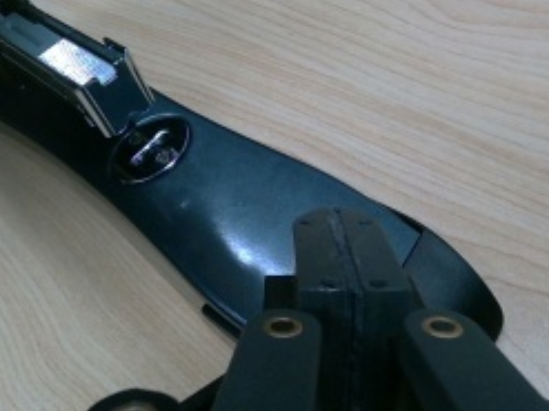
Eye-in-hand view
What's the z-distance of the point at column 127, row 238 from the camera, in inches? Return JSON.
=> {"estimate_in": 6.1}
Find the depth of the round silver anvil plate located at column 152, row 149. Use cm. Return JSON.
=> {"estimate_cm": 14.9}
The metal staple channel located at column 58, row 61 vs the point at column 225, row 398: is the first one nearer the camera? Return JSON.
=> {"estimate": false}
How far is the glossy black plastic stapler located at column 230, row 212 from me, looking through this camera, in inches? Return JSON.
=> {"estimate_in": 5.2}
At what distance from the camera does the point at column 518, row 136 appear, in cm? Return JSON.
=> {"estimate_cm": 14.4}
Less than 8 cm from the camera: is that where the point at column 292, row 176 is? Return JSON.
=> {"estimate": false}
